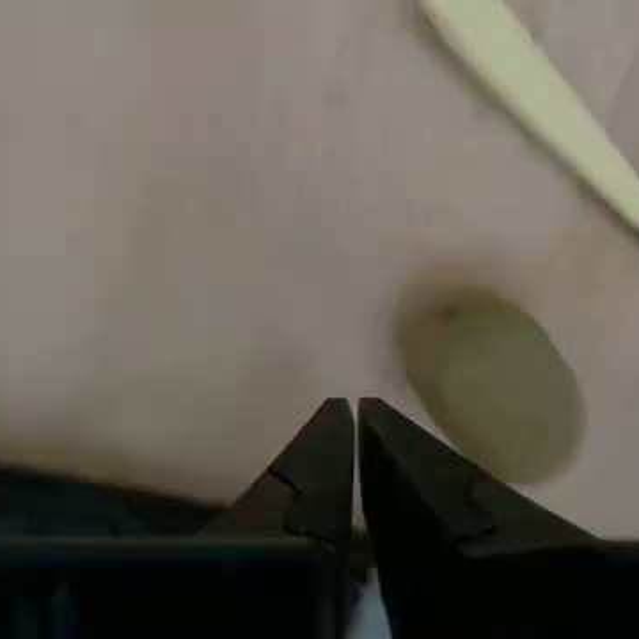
distance from camera to the brown-green oval fruit: 18.5 cm
range to the knife: 17.3 cm
the brown-green oval fruit width, estimated: 4.6 cm
the brown-green oval fruit real-world length: 7.1 cm
line length the knife at (480, 27) to the brown-green oval fruit at (492, 378): 10.8 cm
